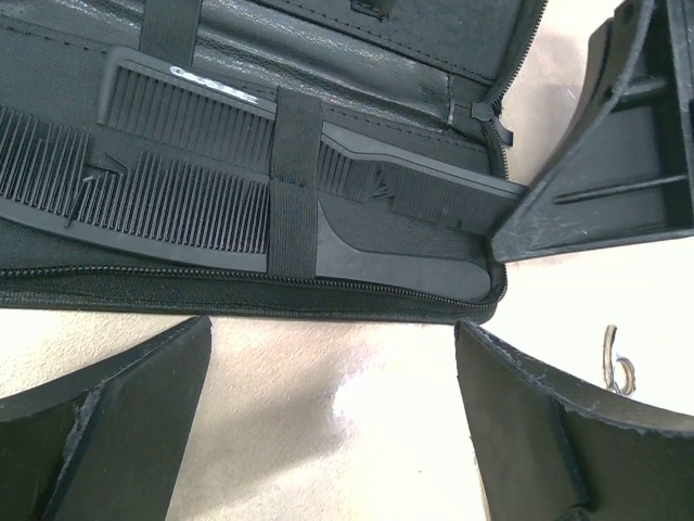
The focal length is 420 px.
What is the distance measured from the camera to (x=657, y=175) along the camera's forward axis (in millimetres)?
168

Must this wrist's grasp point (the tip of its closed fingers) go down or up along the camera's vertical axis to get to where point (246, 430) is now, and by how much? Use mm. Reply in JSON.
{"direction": "down", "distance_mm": 37}

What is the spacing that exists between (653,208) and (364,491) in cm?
16.5

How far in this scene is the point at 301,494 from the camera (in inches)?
6.33

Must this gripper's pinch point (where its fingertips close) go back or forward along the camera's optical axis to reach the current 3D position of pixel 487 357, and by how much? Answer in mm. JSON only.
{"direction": "back", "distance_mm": 34}

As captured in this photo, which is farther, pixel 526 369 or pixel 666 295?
pixel 666 295

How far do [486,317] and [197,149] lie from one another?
146mm

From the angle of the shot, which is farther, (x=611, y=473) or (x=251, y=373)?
(x=251, y=373)

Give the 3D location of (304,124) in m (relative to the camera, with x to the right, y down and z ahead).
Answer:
(-0.020, -0.057, 0.172)

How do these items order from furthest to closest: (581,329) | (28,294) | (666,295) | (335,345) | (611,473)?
(666,295), (581,329), (335,345), (28,294), (611,473)

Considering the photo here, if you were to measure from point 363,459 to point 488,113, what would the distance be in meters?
0.177

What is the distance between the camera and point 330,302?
0.166 m

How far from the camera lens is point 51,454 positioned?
0.229 feet

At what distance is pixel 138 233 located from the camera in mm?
138

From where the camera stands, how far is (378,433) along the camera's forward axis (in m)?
0.178

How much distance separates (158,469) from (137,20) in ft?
0.496

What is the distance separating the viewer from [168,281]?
0.141 metres

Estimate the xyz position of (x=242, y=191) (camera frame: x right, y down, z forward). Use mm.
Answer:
(-42, -27, 158)

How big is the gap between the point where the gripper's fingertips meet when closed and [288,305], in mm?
21

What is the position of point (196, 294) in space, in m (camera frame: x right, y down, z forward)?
(-0.054, 0.011, 0.145)

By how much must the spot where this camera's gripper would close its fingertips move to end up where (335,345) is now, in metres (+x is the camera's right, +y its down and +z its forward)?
(0.001, 0.009, 0.026)

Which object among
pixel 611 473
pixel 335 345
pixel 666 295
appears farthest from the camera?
pixel 666 295

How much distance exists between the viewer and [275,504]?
0.156 m

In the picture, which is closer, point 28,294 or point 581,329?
point 28,294

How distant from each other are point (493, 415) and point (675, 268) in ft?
0.884

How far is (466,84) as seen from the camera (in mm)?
216

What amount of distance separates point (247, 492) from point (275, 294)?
0.072 metres
